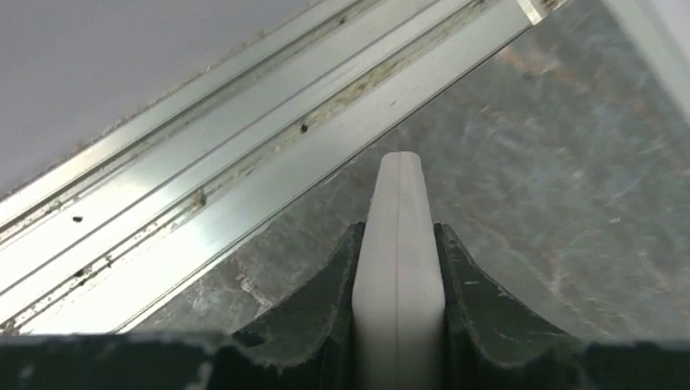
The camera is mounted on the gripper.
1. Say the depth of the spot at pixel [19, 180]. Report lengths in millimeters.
The spot at pixel [19, 180] lies at roughly 248 millimeters from the camera.
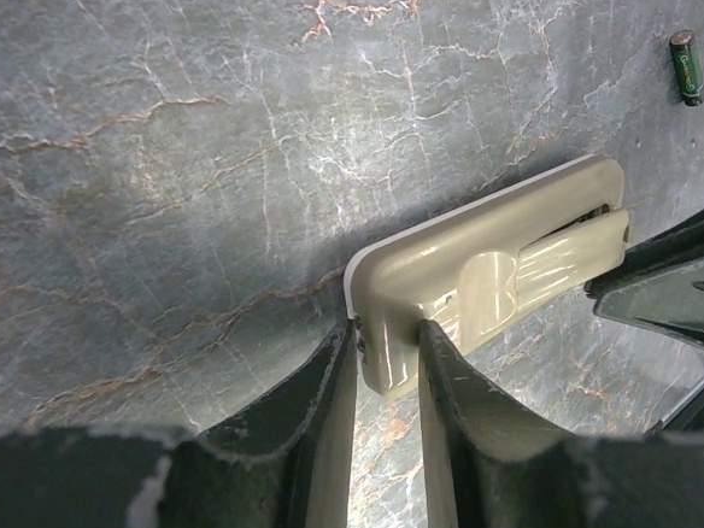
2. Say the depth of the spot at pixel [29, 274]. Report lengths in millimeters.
The spot at pixel [29, 274] lies at roughly 105 millimeters from the camera.
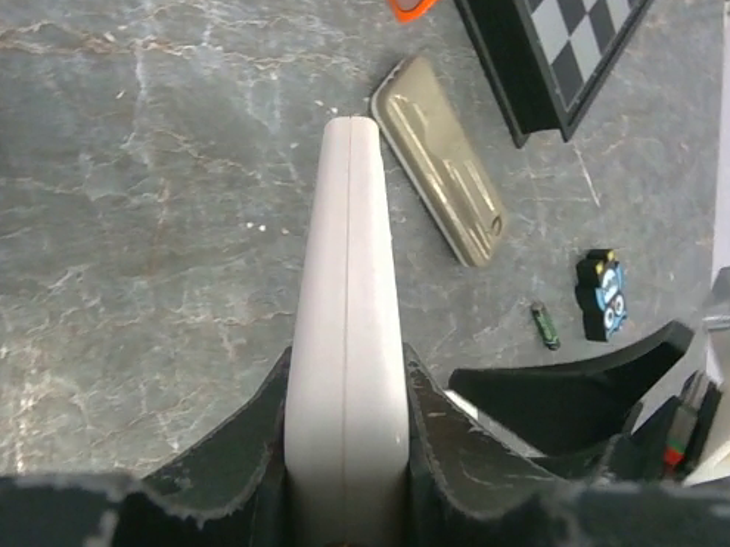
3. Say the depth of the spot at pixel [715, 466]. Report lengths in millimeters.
The spot at pixel [715, 466] lies at roughly 216 millimeters from the camera.
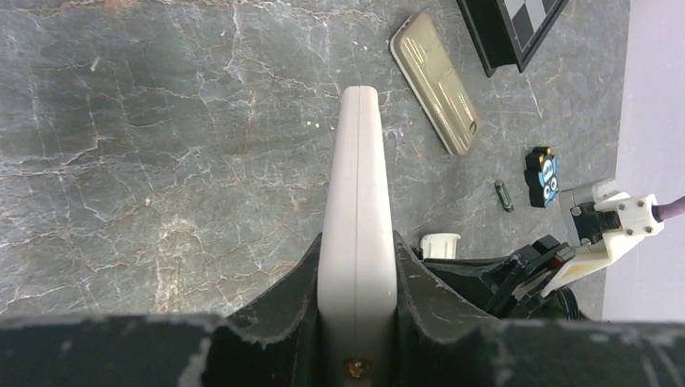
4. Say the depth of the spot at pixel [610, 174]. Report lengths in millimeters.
The spot at pixel [610, 174] lies at roughly 724 millimeters from the camera.
